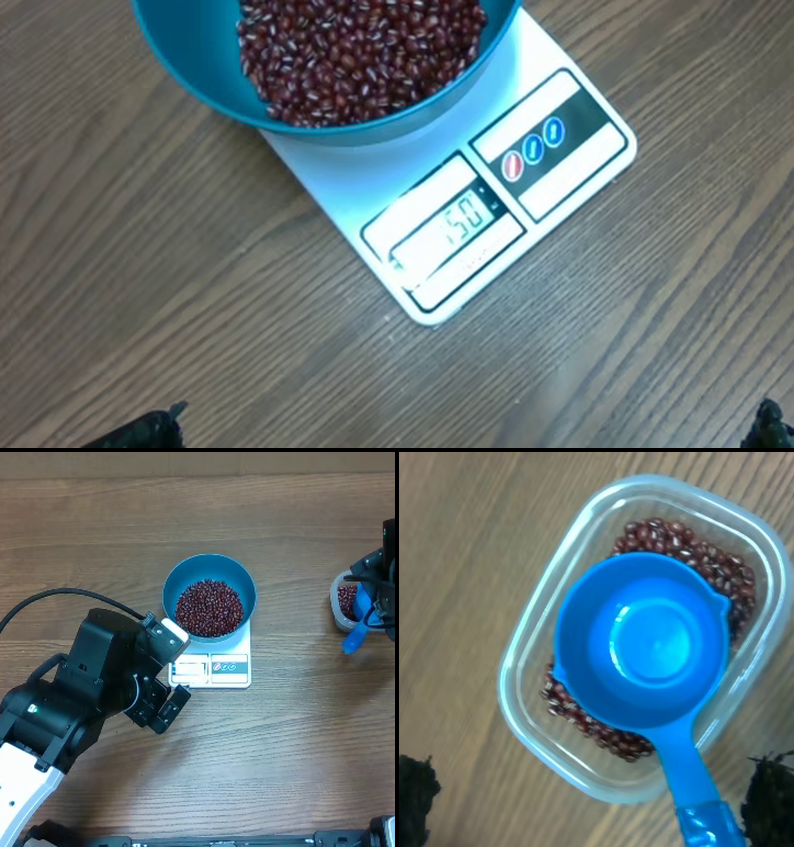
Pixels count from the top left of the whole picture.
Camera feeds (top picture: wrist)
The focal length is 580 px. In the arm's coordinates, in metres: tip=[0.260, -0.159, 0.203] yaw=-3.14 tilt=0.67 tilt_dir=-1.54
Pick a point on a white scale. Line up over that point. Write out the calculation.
White scale: at (562, 154)
Spot straight below the gripper: (476, 391)
Offset right in the picture ≈ 0.044 m
Offset up in the picture ≈ 0.122 m
Picture right, in the arm's axes = (cos(yaw), sin(yaw)) = (cos(-3.14), sin(-3.14)) = (-1.000, -0.002)
Picture up, in the arm's axes = (-sin(yaw), cos(yaw)) = (0.002, -1.000)
Move = offset right · picture right + offset up · picture up = 0.044 · (-1.000, -0.002) + 0.122 · (0.002, -1.000) = (-0.044, -0.122) m
Target = tip + move = (0.260, -0.159) + (-0.044, -0.122) = (0.216, -0.281) m
Distance to move = √((-0.044)² + (-0.122)²) = 0.130 m
Already lined up (within 0.02 m)? 0.130 ≥ 0.02, so no
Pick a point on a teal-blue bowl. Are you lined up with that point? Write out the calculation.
Teal-blue bowl: at (183, 45)
Spot straight below the gripper: (476, 391)
Offset right in the picture ≈ -0.127 m
Offset up in the picture ≈ 0.145 m
Picture right, in the arm's axes = (cos(yaw), sin(yaw)) = (cos(-3.14), sin(-3.14)) = (-1.000, -0.002)
Picture up, in the arm's axes = (-sin(yaw), cos(yaw)) = (0.002, -1.000)
Move = offset right · picture right + offset up · picture up = -0.127 · (-1.000, -0.002) + 0.145 · (0.002, -1.000) = (0.127, -0.145) m
Target = tip + move = (0.260, -0.159) + (0.127, -0.145) = (0.387, -0.304) m
Distance to move = √(0.127² + (-0.145)²) = 0.193 m
Lined up (within 0.02 m)? 0.193 ≥ 0.02, so no
